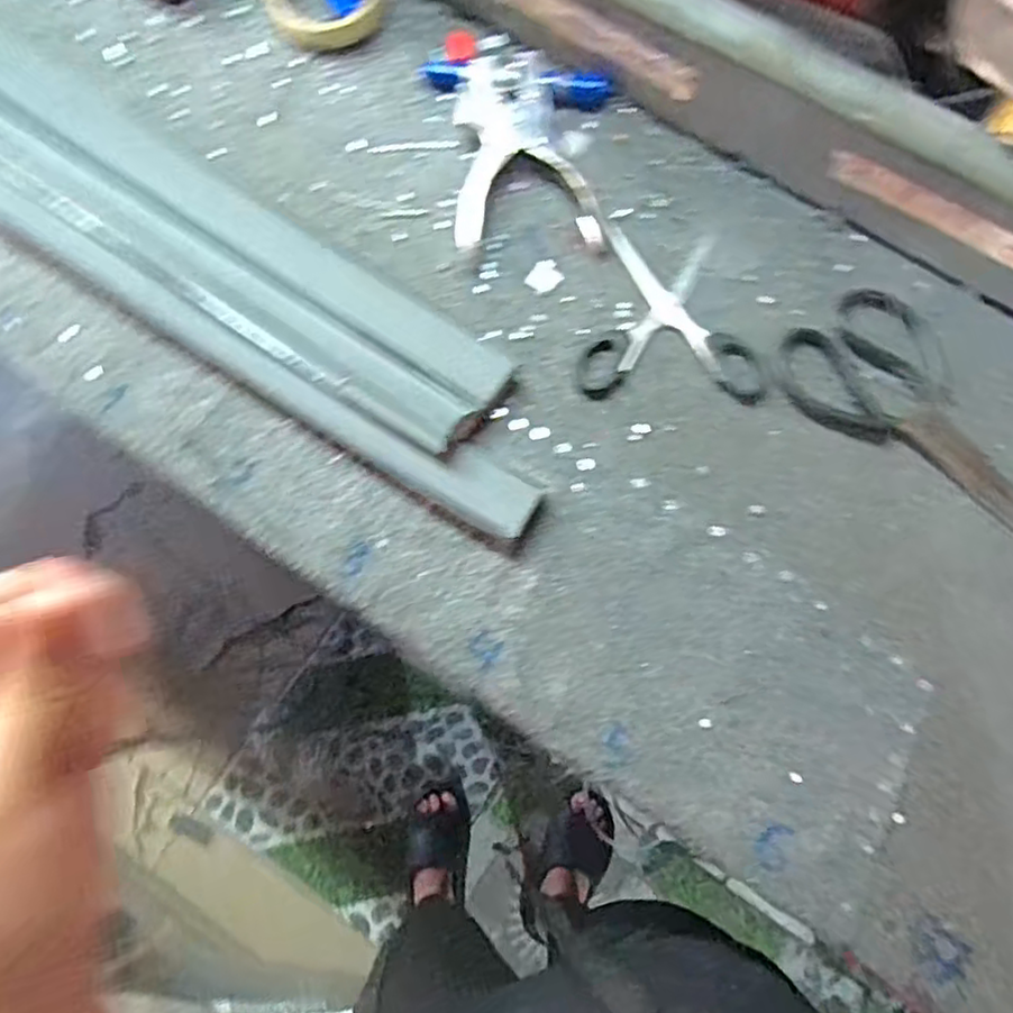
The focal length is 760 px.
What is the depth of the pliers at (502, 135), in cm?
54.5
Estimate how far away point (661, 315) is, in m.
0.52
